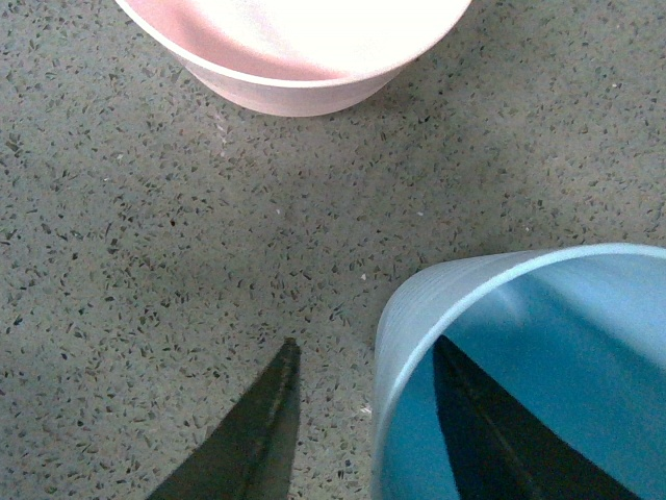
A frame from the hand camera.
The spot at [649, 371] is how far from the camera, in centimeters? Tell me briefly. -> The spot at [649, 371] lies at roughly 9.6 cm from the camera.
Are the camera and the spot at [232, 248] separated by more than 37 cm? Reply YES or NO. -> NO
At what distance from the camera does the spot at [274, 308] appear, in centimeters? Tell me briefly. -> The distance from the camera to the spot at [274, 308] is 14.7 cm.
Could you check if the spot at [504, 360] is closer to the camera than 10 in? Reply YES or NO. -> YES
